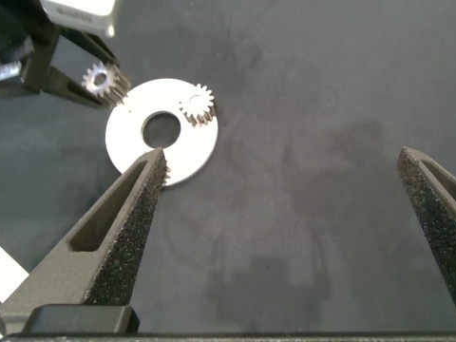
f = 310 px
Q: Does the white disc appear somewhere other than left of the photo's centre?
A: No.
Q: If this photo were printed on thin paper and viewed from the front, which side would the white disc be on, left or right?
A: Left.
